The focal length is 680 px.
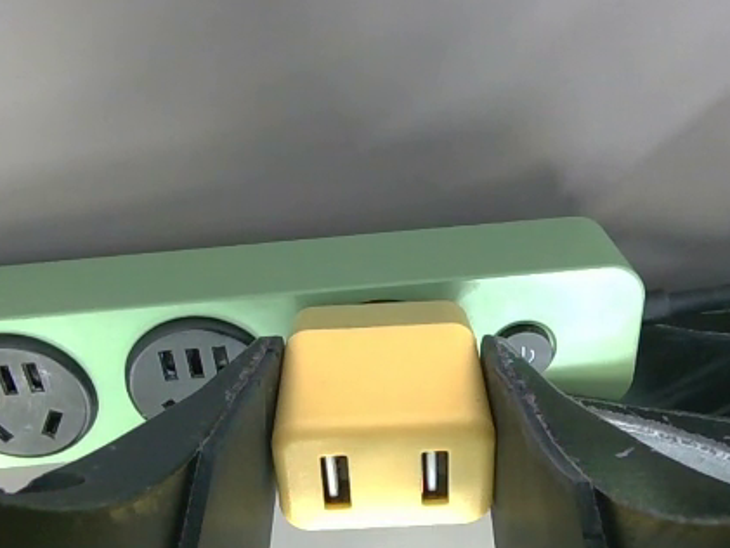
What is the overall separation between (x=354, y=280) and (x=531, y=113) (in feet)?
0.25

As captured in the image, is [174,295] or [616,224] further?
[616,224]

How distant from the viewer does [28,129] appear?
0.18 metres

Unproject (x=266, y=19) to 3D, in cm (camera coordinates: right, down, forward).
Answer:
(-2.5, -6.5, 17.3)

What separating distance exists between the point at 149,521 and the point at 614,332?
13.7 cm

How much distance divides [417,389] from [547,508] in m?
0.05

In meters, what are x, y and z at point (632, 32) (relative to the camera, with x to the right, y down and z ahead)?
(0.075, -0.068, 0.188)

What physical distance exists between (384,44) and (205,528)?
13.6cm

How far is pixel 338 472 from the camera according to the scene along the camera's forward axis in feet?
0.43

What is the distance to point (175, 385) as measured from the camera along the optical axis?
0.17 meters

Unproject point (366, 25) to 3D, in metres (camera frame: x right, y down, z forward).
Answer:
(0.001, -0.065, 0.177)

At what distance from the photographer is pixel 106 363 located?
16.8cm

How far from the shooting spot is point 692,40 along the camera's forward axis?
0.19 metres

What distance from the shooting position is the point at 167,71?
17.6 cm

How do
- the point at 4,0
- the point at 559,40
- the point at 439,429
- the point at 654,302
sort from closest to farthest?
the point at 439,429 → the point at 4,0 → the point at 559,40 → the point at 654,302

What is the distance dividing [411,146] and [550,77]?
44 millimetres

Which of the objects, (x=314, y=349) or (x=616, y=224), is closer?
(x=314, y=349)

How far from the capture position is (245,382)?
115 millimetres

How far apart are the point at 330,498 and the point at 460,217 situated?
0.335 feet

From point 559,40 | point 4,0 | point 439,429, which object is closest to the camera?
point 439,429

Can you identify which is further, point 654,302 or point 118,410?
point 654,302

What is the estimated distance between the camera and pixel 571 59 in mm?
189

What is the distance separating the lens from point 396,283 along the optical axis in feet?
0.54
